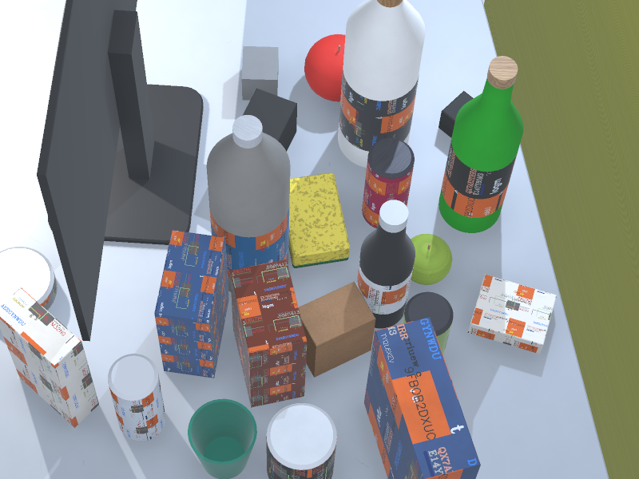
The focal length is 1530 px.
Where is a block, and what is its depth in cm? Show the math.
Pixel: (259, 70)
Opposite edges: (260, 46), (260, 89)
Size in pixels = 89 - 46 = 43 px
Actual size ≈ 5.4 cm
Distance from the camera = focal length × actual size / size in pixels = 1530 × 5.4 / 43 = 192.1 cm
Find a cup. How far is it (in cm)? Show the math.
Pixel: (223, 437)
Opposite edges: (206, 471), (234, 400)
Size in pixels = √((234 - 206)² + (471 - 400)²) = 76 px
Actual size ≈ 8.2 cm
Distance from the camera = focal length × actual size / size in pixels = 1530 × 8.2 / 76 = 165.1 cm
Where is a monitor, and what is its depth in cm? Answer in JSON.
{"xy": [88, 145], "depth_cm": 152.6}
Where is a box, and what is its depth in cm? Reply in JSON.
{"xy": [192, 303], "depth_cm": 160.7}
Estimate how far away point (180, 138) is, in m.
1.874
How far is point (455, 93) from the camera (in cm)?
192.6
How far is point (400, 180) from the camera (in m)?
1.727
